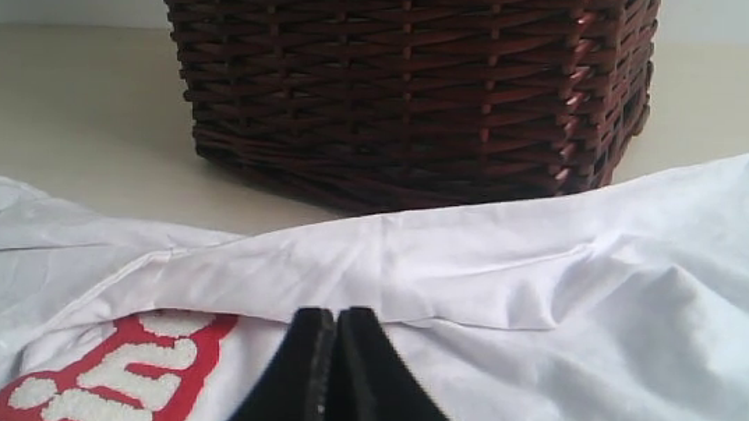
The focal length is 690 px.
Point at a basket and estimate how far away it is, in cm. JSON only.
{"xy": [406, 32], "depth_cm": 35.1}
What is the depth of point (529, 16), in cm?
31.8
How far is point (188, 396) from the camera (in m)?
0.32
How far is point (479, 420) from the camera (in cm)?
29.8
